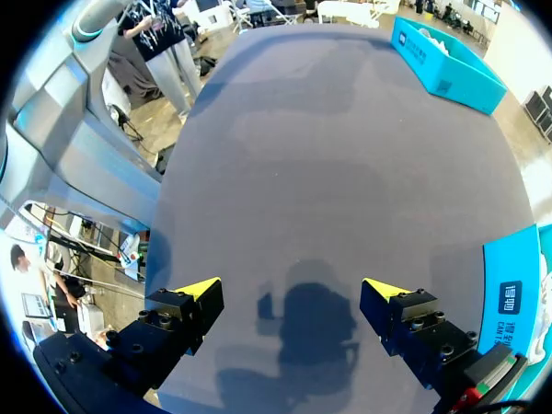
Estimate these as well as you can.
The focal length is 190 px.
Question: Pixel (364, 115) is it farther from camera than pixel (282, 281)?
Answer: Yes.

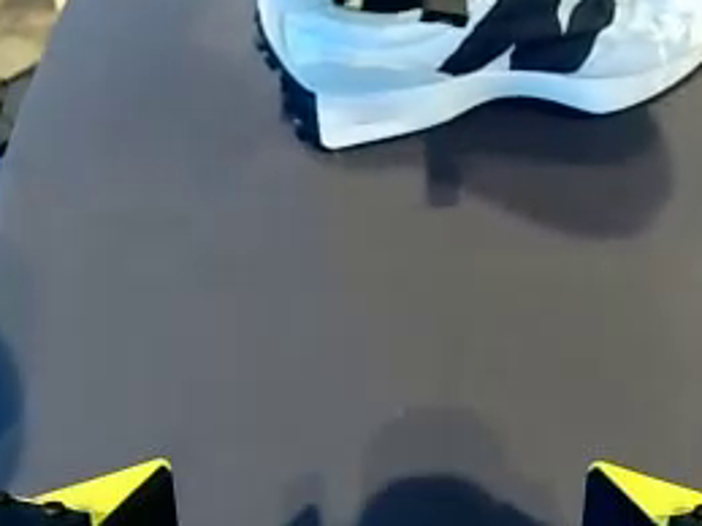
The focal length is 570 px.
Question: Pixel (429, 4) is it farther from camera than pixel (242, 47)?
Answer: No.

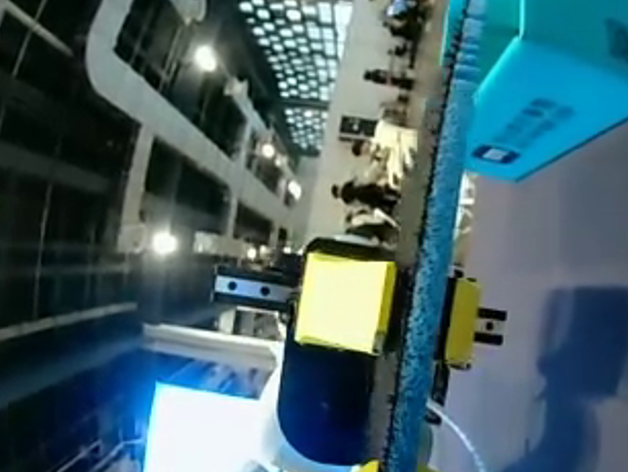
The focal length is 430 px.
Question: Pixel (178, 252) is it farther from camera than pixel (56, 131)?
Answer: Yes.

